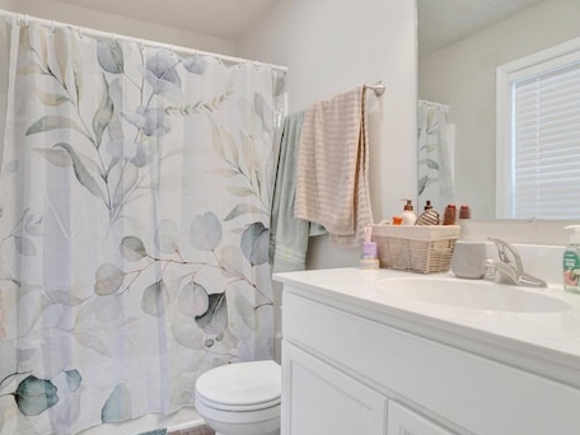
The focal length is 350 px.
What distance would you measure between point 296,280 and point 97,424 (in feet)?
4.28

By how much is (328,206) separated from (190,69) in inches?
39.8

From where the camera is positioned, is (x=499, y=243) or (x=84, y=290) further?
(x=84, y=290)

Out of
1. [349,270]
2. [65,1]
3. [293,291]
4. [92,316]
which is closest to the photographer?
[293,291]

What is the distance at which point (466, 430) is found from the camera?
631 mm

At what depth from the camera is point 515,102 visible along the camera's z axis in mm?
1122

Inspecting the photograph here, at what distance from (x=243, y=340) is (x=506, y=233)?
1.32 metres

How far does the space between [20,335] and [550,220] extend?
1.95m

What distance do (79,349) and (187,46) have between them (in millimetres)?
2144

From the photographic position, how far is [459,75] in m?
1.25

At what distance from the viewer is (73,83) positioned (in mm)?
1459

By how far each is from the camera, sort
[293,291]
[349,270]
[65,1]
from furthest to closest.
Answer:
[65,1] > [349,270] > [293,291]

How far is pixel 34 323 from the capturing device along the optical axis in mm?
1377

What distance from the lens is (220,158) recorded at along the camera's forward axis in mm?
1810

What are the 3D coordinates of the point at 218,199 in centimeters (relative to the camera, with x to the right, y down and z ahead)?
(-39, -10, 180)

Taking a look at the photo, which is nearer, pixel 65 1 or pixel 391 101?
pixel 391 101

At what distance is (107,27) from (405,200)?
223 cm

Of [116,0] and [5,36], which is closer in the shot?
[5,36]

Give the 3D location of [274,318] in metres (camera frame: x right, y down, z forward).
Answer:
(-0.10, 0.58, 2.00)

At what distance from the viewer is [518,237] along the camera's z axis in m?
1.11

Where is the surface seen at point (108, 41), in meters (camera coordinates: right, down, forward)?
(-0.86, -0.83, 1.55)

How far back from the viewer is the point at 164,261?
167cm

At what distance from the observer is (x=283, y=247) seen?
1797 millimetres
